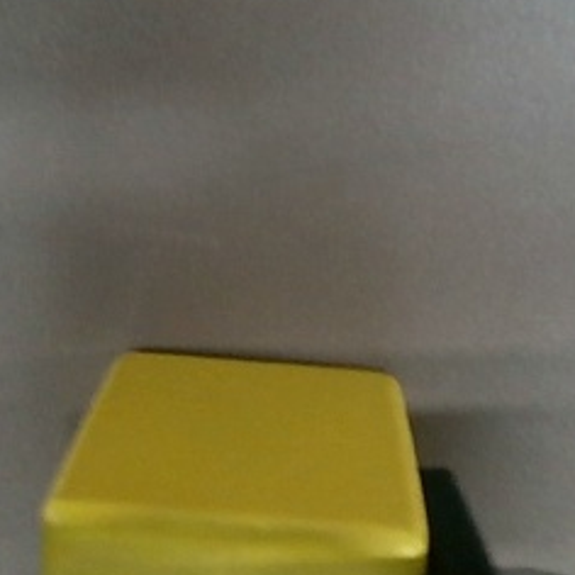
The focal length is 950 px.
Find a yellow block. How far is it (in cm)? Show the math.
Position in the image: (237, 537)
Edge pixels: (44, 547), (424, 551)
Span in pixels = sqrt((424 - 44)^2 + (551 - 547)^2) = 380 px
True span: about 5.0 cm
Depth = focal length * true span / span in pixels = 950 * 5.0 / 380 = 12.5 cm
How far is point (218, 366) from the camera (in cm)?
16.4
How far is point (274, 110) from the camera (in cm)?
15.8
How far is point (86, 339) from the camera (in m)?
0.170
